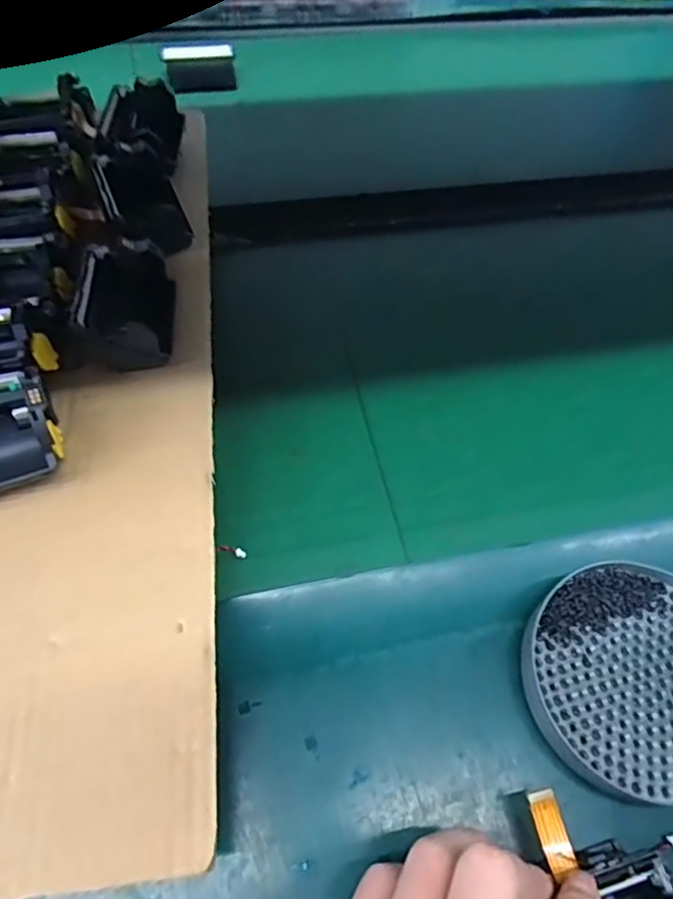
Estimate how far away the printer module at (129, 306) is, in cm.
35.7
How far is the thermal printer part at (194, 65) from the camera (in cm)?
62.3
